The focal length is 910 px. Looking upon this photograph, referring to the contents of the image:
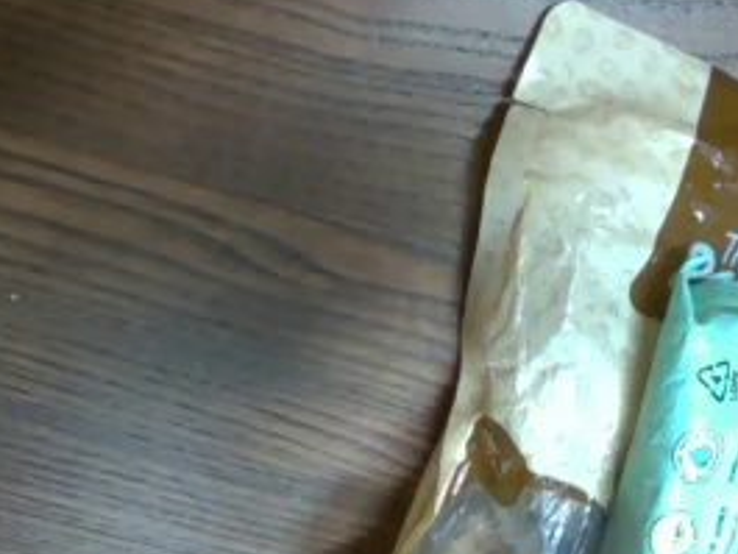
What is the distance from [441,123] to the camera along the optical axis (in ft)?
0.740

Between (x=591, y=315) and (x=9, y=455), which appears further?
(x=9, y=455)

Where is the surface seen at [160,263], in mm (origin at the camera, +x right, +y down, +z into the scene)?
(-54, -4, 235)

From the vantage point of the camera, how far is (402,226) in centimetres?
23.4

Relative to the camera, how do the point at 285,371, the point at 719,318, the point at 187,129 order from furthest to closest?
the point at 285,371 > the point at 187,129 > the point at 719,318

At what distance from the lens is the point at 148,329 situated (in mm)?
241

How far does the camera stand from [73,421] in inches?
9.80

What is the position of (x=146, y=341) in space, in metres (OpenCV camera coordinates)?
(-0.059, 0.017, 0.242)

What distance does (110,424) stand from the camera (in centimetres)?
24.9

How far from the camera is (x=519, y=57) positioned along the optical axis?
0.724 ft

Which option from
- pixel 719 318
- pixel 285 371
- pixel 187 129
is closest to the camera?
pixel 719 318

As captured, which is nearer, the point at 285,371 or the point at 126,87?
the point at 126,87

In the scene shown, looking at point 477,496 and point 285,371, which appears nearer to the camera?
point 477,496

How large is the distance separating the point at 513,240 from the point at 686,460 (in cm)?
6.3

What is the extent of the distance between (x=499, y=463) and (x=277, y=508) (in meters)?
0.071

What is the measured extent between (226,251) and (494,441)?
83mm

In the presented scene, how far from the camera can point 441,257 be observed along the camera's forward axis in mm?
236

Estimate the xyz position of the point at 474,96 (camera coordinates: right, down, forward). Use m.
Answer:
(0.026, -0.045, 0.224)

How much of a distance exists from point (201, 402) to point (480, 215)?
3.60 inches

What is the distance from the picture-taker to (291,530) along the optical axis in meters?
0.260

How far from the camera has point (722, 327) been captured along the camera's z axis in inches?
7.99

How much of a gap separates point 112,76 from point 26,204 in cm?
4.0

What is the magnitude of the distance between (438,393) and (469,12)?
10.1cm
